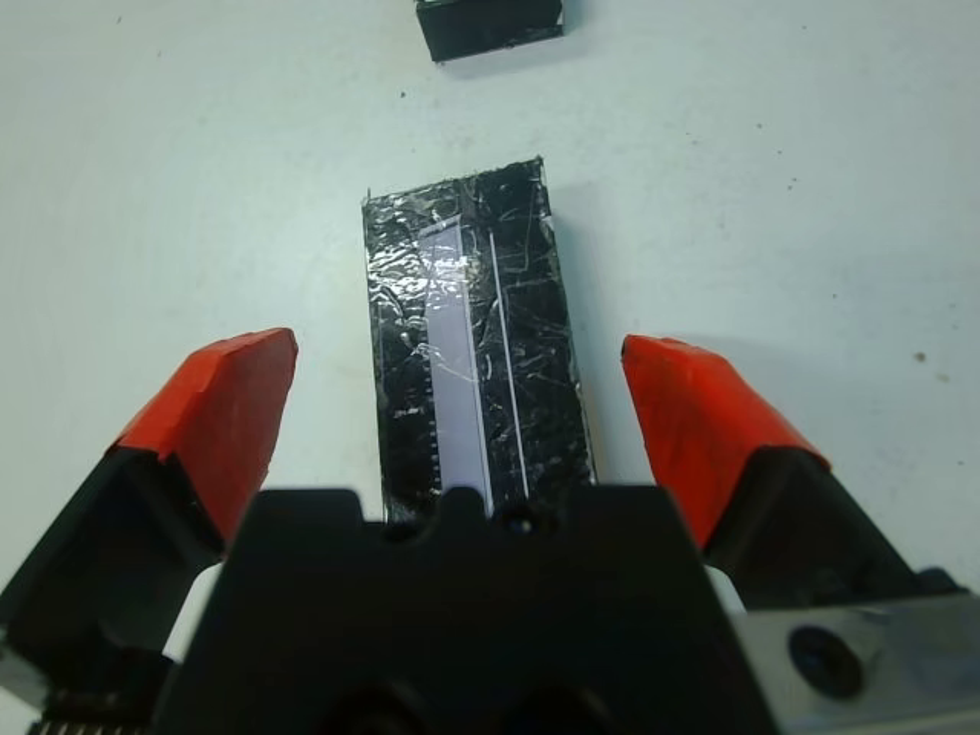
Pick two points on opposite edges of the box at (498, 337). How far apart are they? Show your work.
Actual span ≈ 5.6 cm
Opposite edges: (374, 359), (569, 326)
Span in the image = √((569 − 374)² + (359 − 326)²) = 198 px
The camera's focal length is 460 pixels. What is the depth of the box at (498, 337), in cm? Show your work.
Distance = focal length × actual span ÷ span in the image = 460 × 5.6 ÷ 198 = 13.0 cm
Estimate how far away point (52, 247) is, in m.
0.21
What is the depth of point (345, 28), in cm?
19.7
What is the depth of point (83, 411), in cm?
18.4
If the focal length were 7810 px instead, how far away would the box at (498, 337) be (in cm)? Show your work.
Distance = focal length × actual span ÷ span in the image = 7810 × 5.6 ÷ 198 = 220.9 cm
